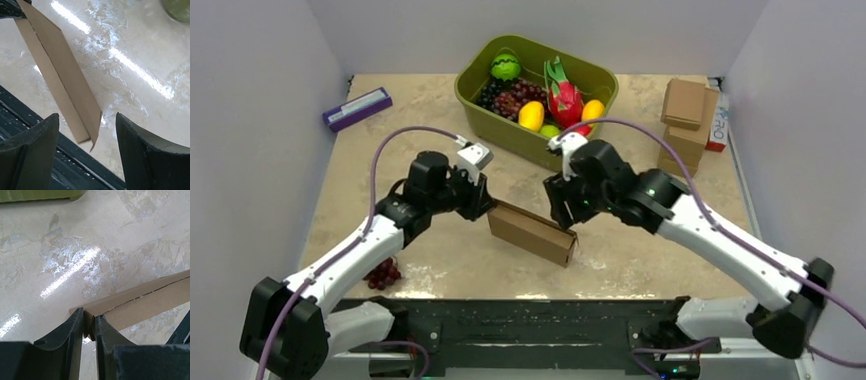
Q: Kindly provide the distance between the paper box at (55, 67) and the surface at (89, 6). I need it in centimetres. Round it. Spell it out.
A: twenty centimetres
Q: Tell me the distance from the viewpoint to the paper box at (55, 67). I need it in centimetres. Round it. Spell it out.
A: twenty centimetres
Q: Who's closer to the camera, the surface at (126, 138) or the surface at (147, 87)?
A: the surface at (126, 138)
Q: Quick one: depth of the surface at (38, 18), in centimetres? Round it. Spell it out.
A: twenty-one centimetres
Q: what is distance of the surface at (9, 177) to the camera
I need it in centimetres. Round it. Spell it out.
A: six centimetres
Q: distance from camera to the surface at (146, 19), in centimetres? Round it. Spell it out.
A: thirty-two centimetres
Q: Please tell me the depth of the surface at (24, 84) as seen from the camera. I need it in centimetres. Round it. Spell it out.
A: thirty-five centimetres
